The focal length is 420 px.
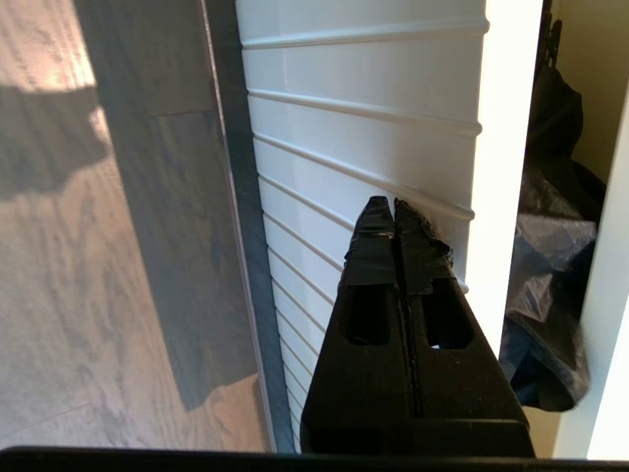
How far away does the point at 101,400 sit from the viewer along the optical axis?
1.693 feet

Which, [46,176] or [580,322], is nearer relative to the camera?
[580,322]

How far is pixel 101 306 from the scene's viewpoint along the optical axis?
0.482 meters

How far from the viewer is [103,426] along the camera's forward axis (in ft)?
1.733

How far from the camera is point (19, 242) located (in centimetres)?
42.6

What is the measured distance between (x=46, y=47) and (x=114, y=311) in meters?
0.270

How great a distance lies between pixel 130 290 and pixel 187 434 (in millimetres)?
237

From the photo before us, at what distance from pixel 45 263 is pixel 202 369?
0.230 metres

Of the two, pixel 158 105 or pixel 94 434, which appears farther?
pixel 94 434

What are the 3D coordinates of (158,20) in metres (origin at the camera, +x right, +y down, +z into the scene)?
(-0.149, -0.207, 0.418)

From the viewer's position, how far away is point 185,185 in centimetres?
48.2

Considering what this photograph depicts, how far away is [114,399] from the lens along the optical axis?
52.3 cm

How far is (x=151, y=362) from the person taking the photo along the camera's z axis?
53.1cm

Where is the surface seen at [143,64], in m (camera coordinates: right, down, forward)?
(-0.165, -0.167, 0.425)

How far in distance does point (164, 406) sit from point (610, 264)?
546mm

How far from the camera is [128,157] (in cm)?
44.6

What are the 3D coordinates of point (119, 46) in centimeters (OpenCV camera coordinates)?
(-18.2, -17.8, 41.2)

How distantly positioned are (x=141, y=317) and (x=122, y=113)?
0.753 ft

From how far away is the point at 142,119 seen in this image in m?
0.440

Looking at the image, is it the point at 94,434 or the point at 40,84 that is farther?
the point at 94,434

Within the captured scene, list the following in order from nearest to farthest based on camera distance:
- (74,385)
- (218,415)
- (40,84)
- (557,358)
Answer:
1. (557,358)
2. (40,84)
3. (74,385)
4. (218,415)

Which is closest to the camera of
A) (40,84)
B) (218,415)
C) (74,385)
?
(40,84)

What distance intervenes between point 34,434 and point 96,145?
1.080 feet
